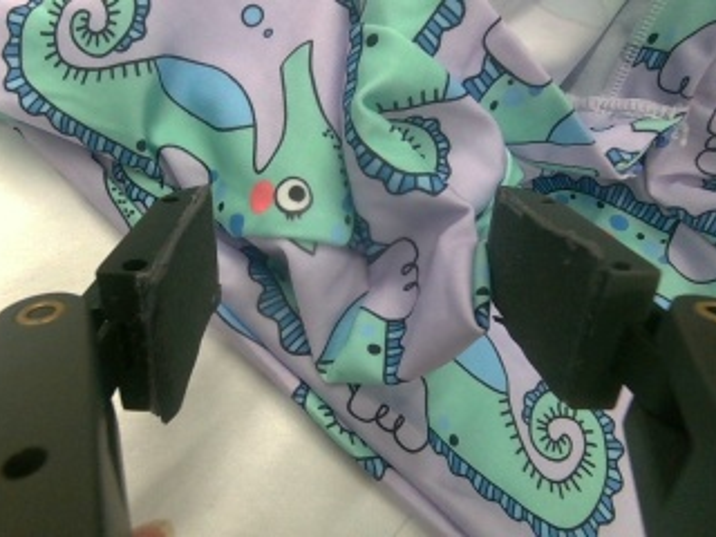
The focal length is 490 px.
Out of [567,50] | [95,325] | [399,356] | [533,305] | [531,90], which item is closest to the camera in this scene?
[95,325]

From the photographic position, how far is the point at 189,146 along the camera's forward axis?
123 mm

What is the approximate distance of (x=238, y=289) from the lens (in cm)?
12.7

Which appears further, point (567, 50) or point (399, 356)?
point (567, 50)

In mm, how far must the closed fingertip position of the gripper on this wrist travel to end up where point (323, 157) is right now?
31

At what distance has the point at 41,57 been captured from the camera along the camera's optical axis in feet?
0.40

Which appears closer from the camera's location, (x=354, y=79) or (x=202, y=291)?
(x=202, y=291)

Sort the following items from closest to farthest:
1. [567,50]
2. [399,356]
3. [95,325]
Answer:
[95,325], [399,356], [567,50]

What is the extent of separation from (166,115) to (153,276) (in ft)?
0.24

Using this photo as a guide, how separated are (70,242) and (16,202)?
0.02m

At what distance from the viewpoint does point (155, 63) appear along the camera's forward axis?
0.415 ft

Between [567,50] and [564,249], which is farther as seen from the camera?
[567,50]

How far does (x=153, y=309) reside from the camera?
7.2cm

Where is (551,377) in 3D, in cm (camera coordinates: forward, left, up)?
(9.1, -3.5, -2.0)

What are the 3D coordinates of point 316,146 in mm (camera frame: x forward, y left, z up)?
(126, 11, 32)

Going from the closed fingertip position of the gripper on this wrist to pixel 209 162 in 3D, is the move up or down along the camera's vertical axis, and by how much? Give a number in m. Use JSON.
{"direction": "up", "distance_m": 0.023}

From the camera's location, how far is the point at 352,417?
0.403ft

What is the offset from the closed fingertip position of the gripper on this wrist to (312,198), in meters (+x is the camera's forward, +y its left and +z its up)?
(0.017, 0.008, 0.014)

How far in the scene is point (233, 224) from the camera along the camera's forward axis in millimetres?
122

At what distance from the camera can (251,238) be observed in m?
0.12

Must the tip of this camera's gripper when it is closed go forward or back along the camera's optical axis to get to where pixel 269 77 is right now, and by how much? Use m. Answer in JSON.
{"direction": "forward", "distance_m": 0.020}

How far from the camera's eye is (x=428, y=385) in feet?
0.44

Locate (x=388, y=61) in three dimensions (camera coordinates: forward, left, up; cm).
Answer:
(11.7, -0.7, 5.0)

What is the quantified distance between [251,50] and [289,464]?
0.11 m

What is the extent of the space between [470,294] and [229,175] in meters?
0.07

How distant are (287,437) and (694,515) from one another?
8.8 centimetres
